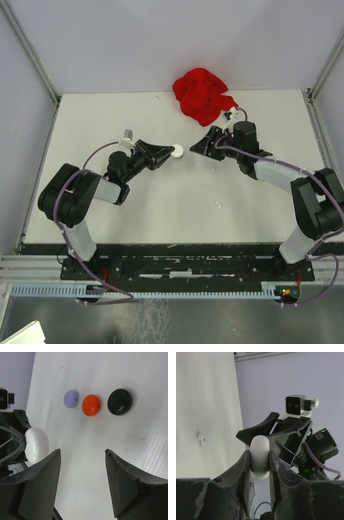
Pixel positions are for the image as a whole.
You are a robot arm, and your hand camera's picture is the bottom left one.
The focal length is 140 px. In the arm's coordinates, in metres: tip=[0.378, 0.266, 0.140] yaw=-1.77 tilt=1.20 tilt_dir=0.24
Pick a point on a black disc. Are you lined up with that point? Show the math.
Black disc: at (119, 402)
Going straight down, the gripper lands at: (137, 452)
Error right in the image ≈ -0.018 m
Error up in the image ≈ 0.089 m
Image right, in the arm's axes = (cos(yaw), sin(yaw)) = (cos(-1.77), sin(-1.77)) = (-0.198, -0.980)
Image up, in the arm's axes = (-sin(yaw), cos(yaw)) = (0.980, -0.198)
Move = error right × image right + error up × image up = -0.018 × (-0.198, -0.980) + 0.089 × (0.980, -0.198) = (0.091, 0.000) m
Goal = tip + move = (0.378, 0.266) + (0.091, 0.000) = (0.469, 0.266) m
Length of the move = √(0.091² + 0.000²) = 0.091 m
Lined up (within 0.02 m)? 0.091 ≥ 0.02, so no
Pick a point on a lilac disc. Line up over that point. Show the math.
Lilac disc: at (71, 398)
Going straight down, the gripper lands at: (137, 452)
Error right in the image ≈ -0.163 m
Error up in the image ≈ 0.140 m
Image right, in the arm's axes = (cos(yaw), sin(yaw)) = (cos(-1.77), sin(-1.77)) = (-0.198, -0.980)
Image up, in the arm's axes = (-sin(yaw), cos(yaw)) = (0.980, -0.198)
Move = error right × image right + error up × image up = -0.163 × (-0.198, -0.980) + 0.140 × (0.980, -0.198) = (0.169, 0.132) m
Goal = tip + move = (0.378, 0.266) + (0.169, 0.132) = (0.547, 0.398) m
Length of the move = √(0.169² + 0.132²) = 0.214 m
Already lined up (within 0.02 m)? 0.214 ≥ 0.02, so no
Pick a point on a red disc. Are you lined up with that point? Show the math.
Red disc: at (91, 404)
Going straight down, the gripper lands at: (137, 452)
Error right in the image ≈ -0.089 m
Error up in the image ≈ 0.103 m
Image right, in the arm's axes = (cos(yaw), sin(yaw)) = (cos(-1.77), sin(-1.77)) = (-0.198, -0.980)
Image up, in the arm's axes = (-sin(yaw), cos(yaw)) = (0.980, -0.198)
Move = error right × image right + error up × image up = -0.089 × (-0.198, -0.980) + 0.103 × (0.980, -0.198) = (0.119, 0.067) m
Goal = tip + move = (0.378, 0.266) + (0.119, 0.067) = (0.497, 0.333) m
Length of the move = √(0.119² + 0.067²) = 0.137 m
Lined up (within 0.02 m)? 0.137 ≥ 0.02, so no
